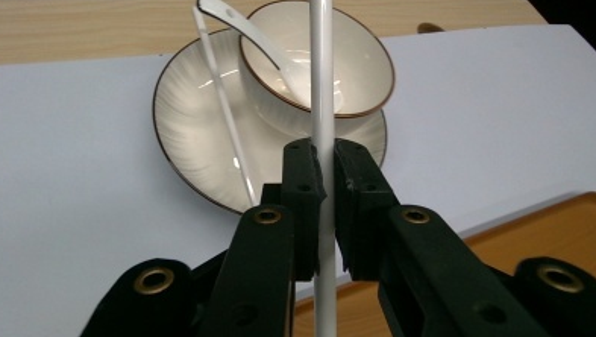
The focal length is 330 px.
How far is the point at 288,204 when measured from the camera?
80mm

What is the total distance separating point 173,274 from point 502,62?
1.535 ft

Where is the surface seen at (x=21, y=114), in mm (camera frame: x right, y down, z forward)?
(-201, -39, 239)

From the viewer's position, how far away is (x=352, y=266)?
85 millimetres

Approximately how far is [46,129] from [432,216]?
27.1cm

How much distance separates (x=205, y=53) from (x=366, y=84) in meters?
0.13

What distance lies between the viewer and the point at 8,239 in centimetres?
20.1

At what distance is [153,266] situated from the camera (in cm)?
6.3

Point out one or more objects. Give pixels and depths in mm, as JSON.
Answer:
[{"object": "spoon", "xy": [244, 32], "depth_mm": 219}, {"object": "plate", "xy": [184, 122], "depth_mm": 253}, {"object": "bowl", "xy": [358, 53], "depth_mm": 264}]

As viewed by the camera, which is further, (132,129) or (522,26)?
(522,26)

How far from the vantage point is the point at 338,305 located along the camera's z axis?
8.86 inches

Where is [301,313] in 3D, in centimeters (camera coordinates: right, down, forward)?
(0.2, 9.5, 21.5)

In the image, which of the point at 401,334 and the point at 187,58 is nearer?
the point at 401,334

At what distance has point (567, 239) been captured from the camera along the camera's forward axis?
0.30 metres

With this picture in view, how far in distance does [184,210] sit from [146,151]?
0.06m

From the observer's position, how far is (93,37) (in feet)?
1.01

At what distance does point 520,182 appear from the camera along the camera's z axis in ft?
1.05

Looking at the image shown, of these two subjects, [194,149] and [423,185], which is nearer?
[194,149]
